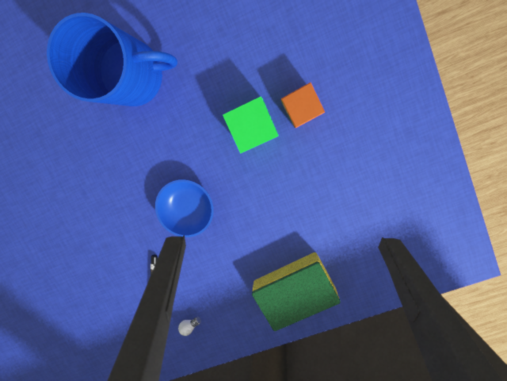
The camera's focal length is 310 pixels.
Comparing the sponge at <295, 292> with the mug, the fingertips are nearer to the sponge.
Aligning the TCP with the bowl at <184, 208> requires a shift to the left.
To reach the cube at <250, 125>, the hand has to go left.
